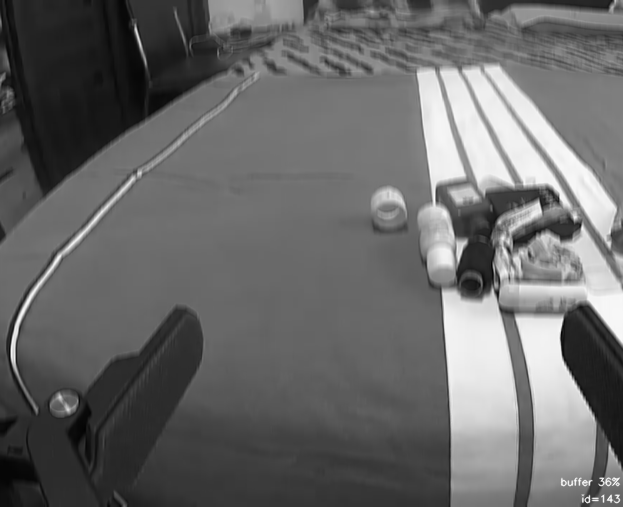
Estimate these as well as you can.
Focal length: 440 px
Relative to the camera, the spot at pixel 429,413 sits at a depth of 0.256 m.
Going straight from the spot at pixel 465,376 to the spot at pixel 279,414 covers 0.123 m.
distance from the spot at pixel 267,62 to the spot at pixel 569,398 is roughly 1.138 m
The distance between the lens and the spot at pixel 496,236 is 0.352 m.
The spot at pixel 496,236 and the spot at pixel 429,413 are 0.173 m apart.
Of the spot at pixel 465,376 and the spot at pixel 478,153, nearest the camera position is the spot at pixel 465,376.
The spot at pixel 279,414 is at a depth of 0.278 m.
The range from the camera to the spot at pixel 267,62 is 1.142 m.
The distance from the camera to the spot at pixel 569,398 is 0.235 m.
